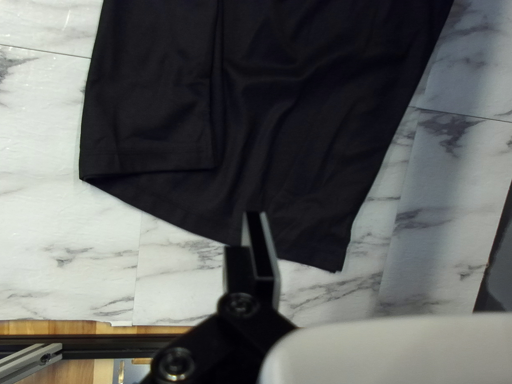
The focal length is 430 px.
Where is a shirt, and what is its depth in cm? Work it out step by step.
Location: (304, 122)
Edge pixels: (91, 56), (393, 136)
Apparent span = sqrt((393 - 91)**2 + (136 - 56)**2) = 312 px
Real span ~ 33.6 cm
Distance from the camera = focal length * real span / apparent span = 430 * 33.6 / 312 = 46.3 cm
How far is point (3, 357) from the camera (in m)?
0.447
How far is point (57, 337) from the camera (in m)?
0.470
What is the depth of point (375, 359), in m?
0.072
